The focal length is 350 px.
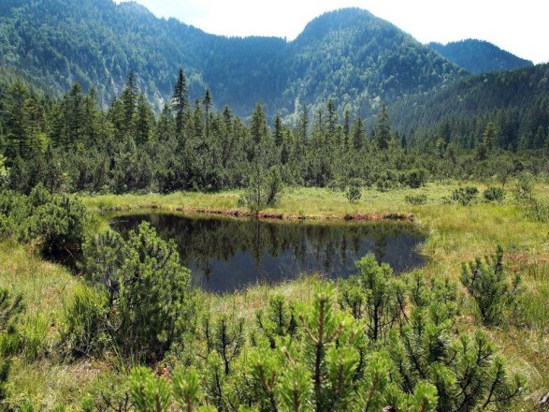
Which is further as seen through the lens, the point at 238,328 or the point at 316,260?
the point at 316,260

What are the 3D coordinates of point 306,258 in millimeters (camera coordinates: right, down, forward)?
(1326, 2280, 15434)

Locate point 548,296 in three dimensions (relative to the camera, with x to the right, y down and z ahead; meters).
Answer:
(5.14, 1.71, 7.23)

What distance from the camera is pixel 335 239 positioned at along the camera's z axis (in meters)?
19.3

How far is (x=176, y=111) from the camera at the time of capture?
6287 cm

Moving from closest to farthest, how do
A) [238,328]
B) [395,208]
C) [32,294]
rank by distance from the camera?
[238,328]
[32,294]
[395,208]

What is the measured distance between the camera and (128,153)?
3923 cm

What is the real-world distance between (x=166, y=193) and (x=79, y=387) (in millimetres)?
34845

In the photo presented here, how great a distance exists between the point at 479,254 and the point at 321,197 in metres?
21.0

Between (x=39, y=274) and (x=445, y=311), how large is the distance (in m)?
8.73

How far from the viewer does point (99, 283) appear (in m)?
5.01

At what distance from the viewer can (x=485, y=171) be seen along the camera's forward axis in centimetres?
5336

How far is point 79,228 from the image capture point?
1065 cm

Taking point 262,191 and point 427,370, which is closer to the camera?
point 427,370

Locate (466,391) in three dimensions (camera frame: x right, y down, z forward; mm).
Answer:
(1072, 1048, 2109)

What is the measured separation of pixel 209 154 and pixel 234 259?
31.1 meters

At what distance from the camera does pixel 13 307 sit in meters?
3.12

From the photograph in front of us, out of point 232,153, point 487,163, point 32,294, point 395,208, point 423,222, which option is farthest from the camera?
point 487,163

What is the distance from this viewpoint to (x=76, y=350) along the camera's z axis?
434 cm

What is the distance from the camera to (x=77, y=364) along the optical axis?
397 cm

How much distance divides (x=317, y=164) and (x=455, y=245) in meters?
31.8

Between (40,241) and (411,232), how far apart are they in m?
18.1
